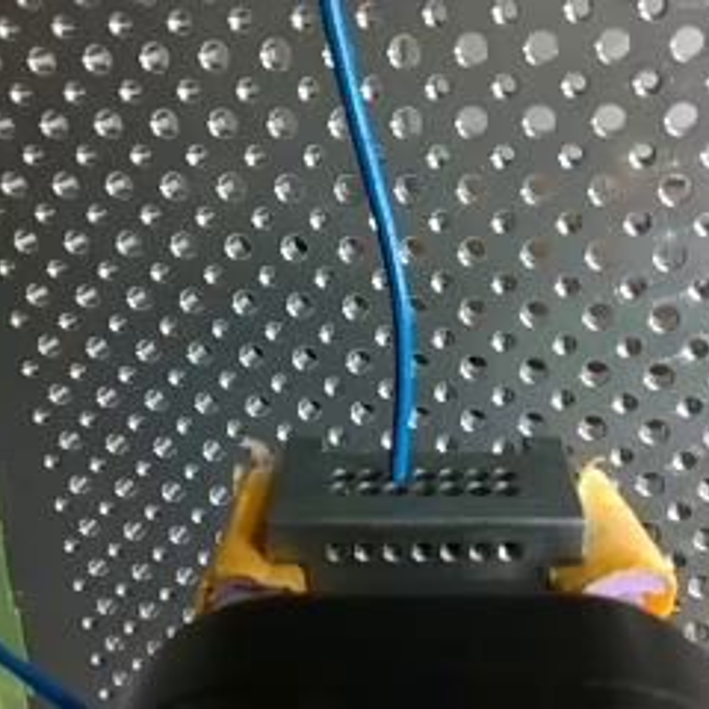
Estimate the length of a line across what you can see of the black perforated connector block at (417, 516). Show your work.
Real size ≈ 4.1 cm
Opposite edges: (267, 516), (580, 516)
Size in pixels = 580 - 267 = 313 px
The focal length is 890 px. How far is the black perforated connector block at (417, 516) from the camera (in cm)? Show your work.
Distance = focal length * real size / size in pixels = 890 * 4.1 / 313 = 11.7 cm
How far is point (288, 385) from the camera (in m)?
0.32
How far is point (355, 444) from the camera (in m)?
0.32
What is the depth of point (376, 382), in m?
0.31
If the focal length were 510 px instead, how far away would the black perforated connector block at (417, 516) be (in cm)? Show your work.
Distance = focal length * real size / size in pixels = 510 * 4.1 / 313 = 6.7 cm
